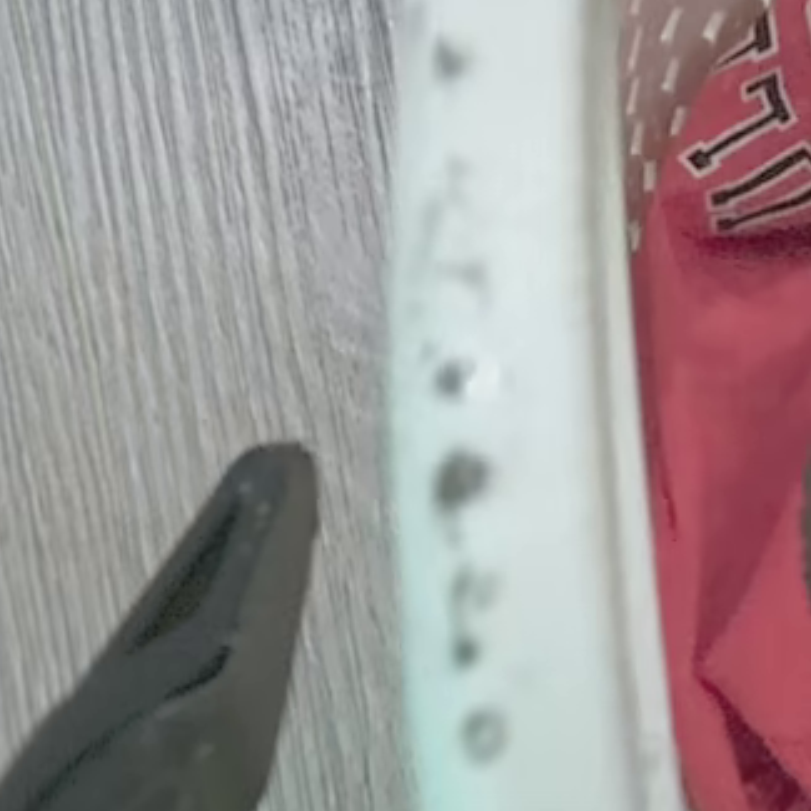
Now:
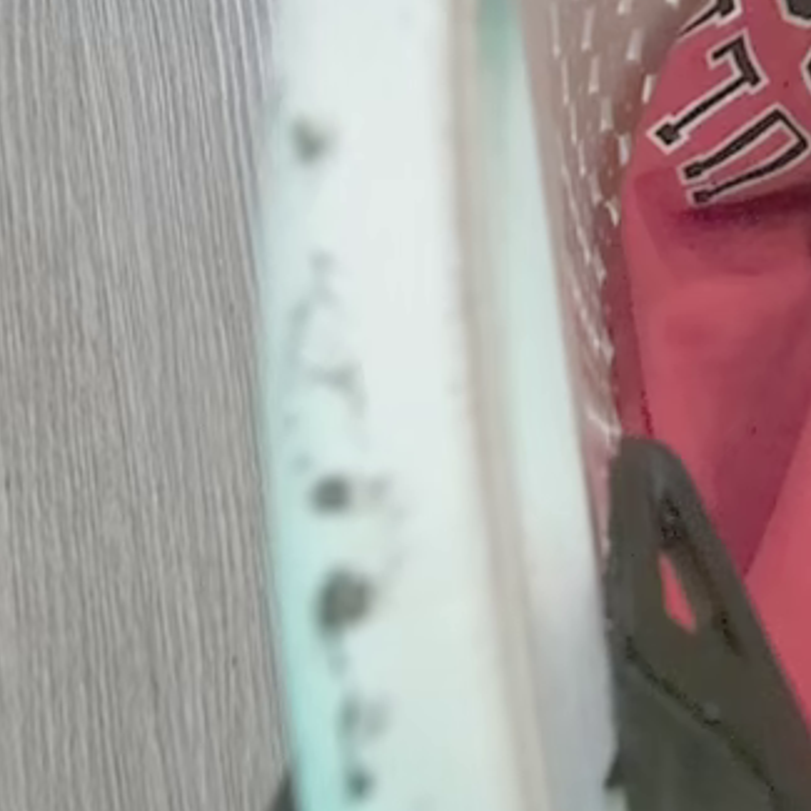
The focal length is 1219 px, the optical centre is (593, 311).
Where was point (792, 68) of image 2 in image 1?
moved
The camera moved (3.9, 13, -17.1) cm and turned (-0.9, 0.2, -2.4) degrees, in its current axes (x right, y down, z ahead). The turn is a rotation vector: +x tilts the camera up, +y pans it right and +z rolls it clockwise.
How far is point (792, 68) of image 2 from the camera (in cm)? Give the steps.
Match in image 1: it moved, so can't triangulate
Depth ≈ 17.7 cm
